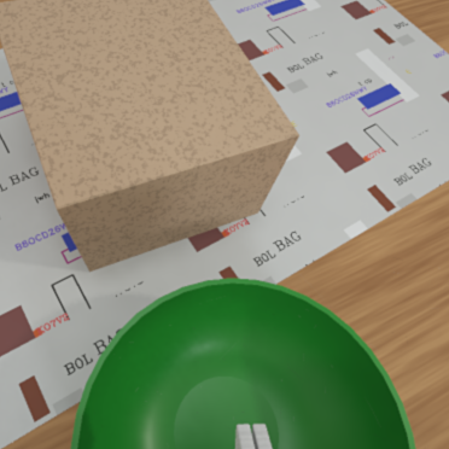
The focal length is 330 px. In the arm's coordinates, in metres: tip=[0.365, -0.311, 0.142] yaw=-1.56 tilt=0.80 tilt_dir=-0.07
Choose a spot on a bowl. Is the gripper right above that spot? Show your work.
Bowl: pixel (191, 413)
Where the gripper would land if lowered straight down: (209, 424)
Gap right in the image ≈ -0.011 m
Gap up in the image ≈ 0.007 m
Image right, in the arm's axes = (cos(yaw), sin(yaw)) = (cos(-1.56), sin(-1.56)) = (0.011, -1.000)
Image up, in the arm's axes = (-sin(yaw), cos(yaw)) = (1.000, 0.011)
Move = gap right × image right + gap up × image up = -0.011 × (0.011, -1.000) + 0.007 × (1.000, 0.011) = (0.007, 0.011) m
Target = tip + move = (0.365, -0.311) + (0.007, 0.011) = (0.372, -0.300) m
Distance to move = √(0.007² + 0.011²) = 0.013 m
Lined up (within 0.02 m)? 0.013 < 0.02, so yes
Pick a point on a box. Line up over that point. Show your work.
Box: pixel (141, 114)
Where the gripper would land if lowered straight down: (209, 424)
Gap right in the image ≈ -0.040 m
Gap up in the image ≈ 0.162 m
Image right, in the arm's axes = (cos(yaw), sin(yaw)) = (cos(-1.56), sin(-1.56)) = (0.011, -1.000)
Image up, in the arm's axes = (-sin(yaw), cos(yaw)) = (1.000, 0.011)
Move = gap right × image right + gap up × image up = -0.040 × (0.011, -1.000) + 0.162 × (1.000, 0.011) = (0.162, 0.042) m
Target = tip + move = (0.365, -0.311) + (0.162, 0.042) = (0.527, -0.269) m
Distance to move = √(0.162² + 0.042²) = 0.167 m
Lined up to begin with (within 0.02 m)? 0.167 ≥ 0.02, so no
